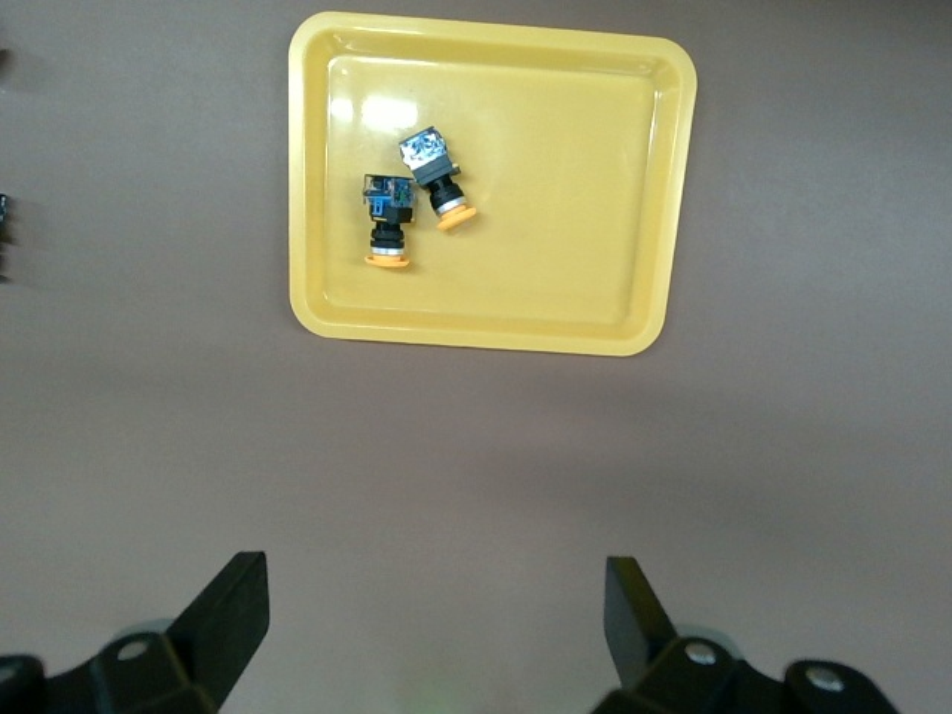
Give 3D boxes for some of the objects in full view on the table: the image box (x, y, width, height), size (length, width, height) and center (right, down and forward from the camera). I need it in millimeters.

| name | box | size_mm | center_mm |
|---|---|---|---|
| yellow plastic tray | [289, 12, 407, 344] | [333, 265, 26] | [9, -141, 501] |

